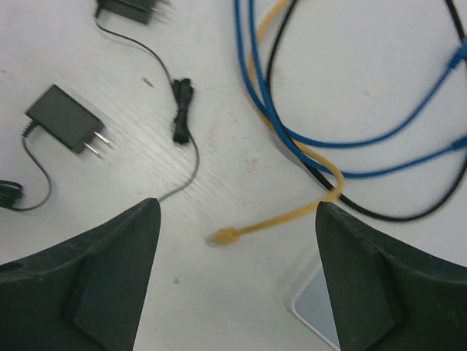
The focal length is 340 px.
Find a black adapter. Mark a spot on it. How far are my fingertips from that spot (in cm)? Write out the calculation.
Where the fingertips would meet: pixel (236, 206), depth ~ 14.9 cm
Black adapter: pixel (56, 113), depth ~ 27.5 cm
Forward = object depth - fingertip depth = 27.5 - 14.9 = 12.6 cm
Right of the fingertips ~ -15.2 cm
Down from the fingertips ~ -6.1 cm
Distance = sqrt(forward**2 + right**2 + down**2) = sqrt(12.6**2 + (-15.2)**2 + (-6.1)**2) = 20.7 cm
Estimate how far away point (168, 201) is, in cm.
30.9
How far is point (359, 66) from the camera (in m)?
0.366
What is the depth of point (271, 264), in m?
0.321
